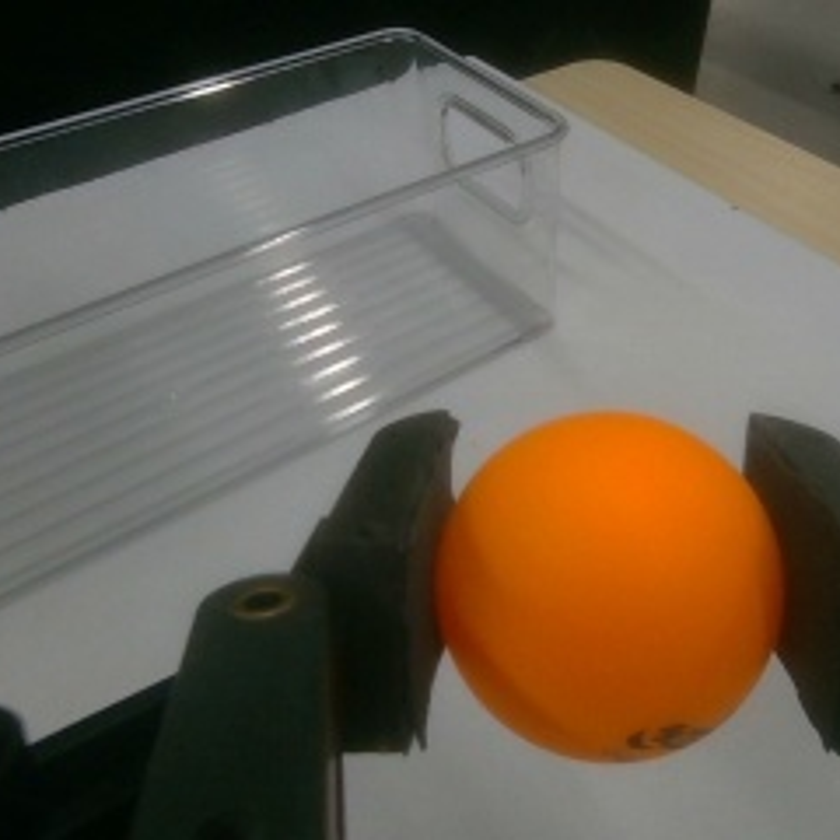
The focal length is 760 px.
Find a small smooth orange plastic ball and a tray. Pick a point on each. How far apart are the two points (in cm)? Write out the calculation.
Small smooth orange plastic ball: at (607, 561), depth: about 6.5 cm
Tray: at (117, 299), depth: about 16.8 cm
Difference in the image plane: about 10.5 cm
Depth difference = 16.8 - 6.5 = 10.3 cm
Straight-line distance = sqrt(difference in the image plane^2 + depth difference^2) = sqrt(10.5^2 + 10.3^2) = 14.7 cm
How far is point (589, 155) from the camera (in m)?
0.352
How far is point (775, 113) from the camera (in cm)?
185.9
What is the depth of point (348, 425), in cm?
23.9
